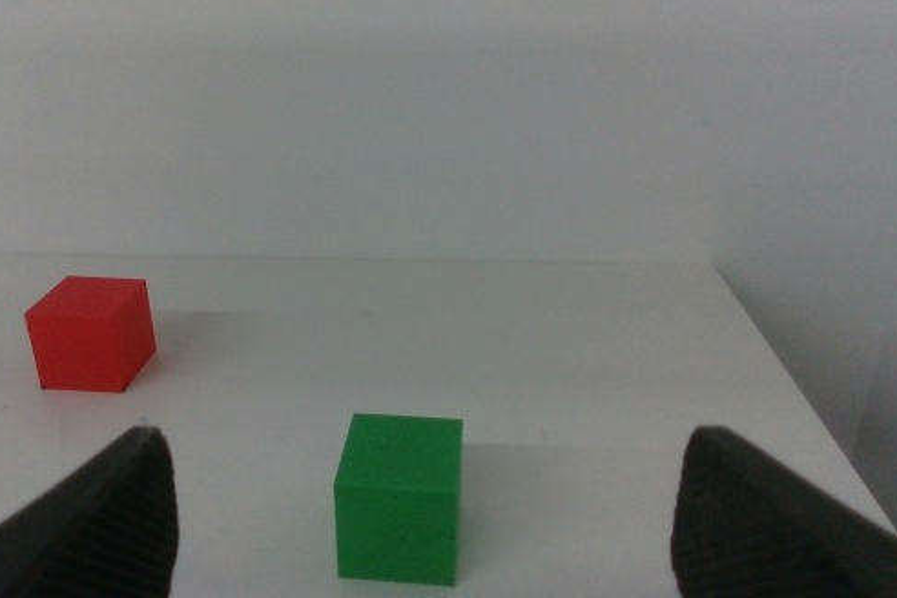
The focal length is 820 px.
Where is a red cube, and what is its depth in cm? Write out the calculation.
Position in the image: (88, 321)
Edge pixels: (28, 333), (154, 333)
Apparent span = 154 - 28 = 126 px
True span ≈ 7.1 cm
Distance = focal length × true span / apparent span = 820 × 7.1 / 126 = 46.2 cm
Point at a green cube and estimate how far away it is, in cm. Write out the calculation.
Position in the image: (396, 480)
Edge pixels: (335, 496), (457, 502)
Apparent span = √((457 - 335)² + (502 - 496)²) = 122 px
True span ≈ 4.9 cm
Distance = focal length × true span / apparent span = 820 × 4.9 / 122 = 32.9 cm
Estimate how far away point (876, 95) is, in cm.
57.9
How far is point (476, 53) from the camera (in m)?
0.578
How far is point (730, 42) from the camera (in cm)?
57.0
